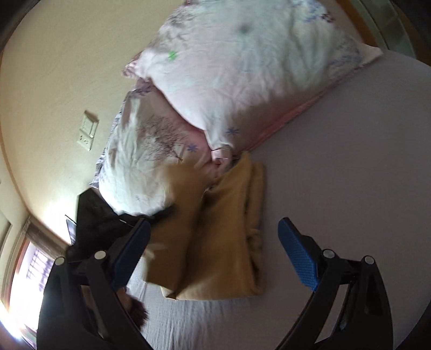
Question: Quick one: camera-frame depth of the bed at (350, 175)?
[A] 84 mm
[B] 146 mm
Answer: B

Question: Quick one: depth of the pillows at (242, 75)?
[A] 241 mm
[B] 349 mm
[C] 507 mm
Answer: A

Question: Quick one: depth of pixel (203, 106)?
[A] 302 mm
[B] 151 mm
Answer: A

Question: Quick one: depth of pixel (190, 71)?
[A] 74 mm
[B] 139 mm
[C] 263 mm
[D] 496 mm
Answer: C

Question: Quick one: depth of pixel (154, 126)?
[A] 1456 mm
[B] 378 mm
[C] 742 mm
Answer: B

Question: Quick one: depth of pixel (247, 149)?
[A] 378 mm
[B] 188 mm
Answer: A

